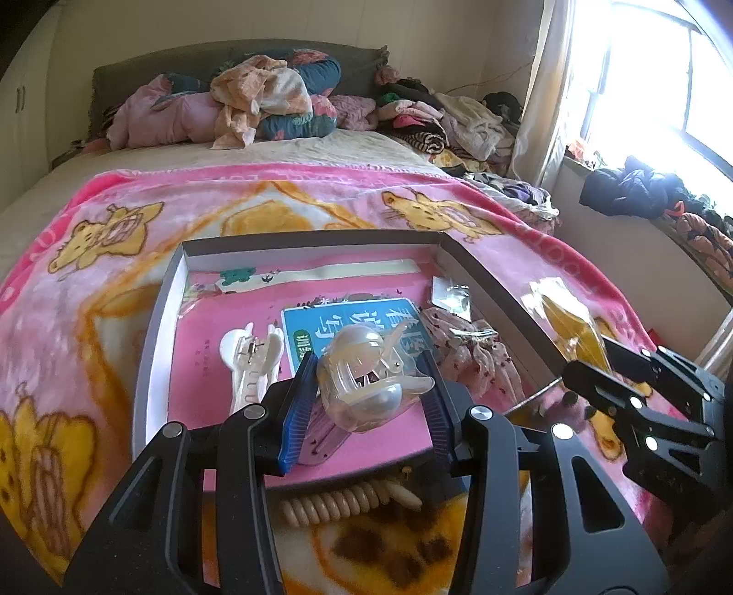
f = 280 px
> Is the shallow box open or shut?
Open
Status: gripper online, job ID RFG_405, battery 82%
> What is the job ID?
The job ID is RFG_405.
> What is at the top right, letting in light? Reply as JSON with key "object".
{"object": "window"}
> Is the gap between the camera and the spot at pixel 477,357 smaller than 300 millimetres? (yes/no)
Yes
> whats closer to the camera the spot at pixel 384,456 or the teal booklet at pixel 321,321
spot at pixel 384,456
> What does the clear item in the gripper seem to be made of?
It seems to be made of clear plastic.
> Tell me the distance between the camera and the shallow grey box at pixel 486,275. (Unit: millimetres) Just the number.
278
